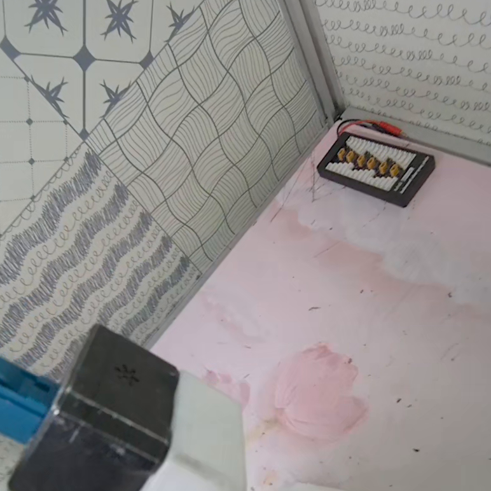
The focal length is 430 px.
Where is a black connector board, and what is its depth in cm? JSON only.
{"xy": [384, 170], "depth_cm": 56.5}
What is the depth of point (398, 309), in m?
0.494
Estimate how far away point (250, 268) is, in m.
0.631
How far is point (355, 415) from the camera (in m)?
0.469
